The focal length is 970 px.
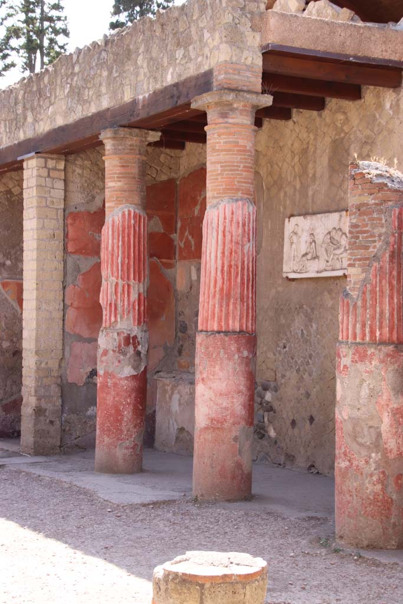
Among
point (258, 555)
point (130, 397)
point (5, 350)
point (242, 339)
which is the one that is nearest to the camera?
point (258, 555)

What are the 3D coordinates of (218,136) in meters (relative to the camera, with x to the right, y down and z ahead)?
(0.14, -1.32, 7.72)

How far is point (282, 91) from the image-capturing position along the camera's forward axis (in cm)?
812

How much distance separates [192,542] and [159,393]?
4575 millimetres

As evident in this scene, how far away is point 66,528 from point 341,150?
414 centimetres

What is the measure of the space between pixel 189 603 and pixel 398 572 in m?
1.99

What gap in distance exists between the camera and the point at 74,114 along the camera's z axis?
32.2 feet

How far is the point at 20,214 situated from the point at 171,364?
2818mm

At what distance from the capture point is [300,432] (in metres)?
9.20

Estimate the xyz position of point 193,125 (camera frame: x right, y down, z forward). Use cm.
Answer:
(-8, -177, 967)

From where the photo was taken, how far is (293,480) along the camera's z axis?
8734 mm

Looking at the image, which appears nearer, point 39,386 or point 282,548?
point 282,548

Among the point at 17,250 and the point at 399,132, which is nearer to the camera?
the point at 399,132

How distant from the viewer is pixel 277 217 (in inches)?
377

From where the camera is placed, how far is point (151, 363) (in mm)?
11180

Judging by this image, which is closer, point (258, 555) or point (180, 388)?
point (258, 555)

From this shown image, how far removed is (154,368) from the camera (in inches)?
441

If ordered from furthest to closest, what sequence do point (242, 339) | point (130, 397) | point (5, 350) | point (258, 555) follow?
point (5, 350)
point (130, 397)
point (242, 339)
point (258, 555)

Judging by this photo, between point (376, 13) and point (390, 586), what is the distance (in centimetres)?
610

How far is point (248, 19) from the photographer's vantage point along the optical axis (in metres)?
7.57

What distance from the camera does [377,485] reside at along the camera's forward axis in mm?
6094

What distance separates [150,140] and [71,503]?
11.6 ft

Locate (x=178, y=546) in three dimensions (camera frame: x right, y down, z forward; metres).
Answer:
(-0.15, 1.63, 6.45)
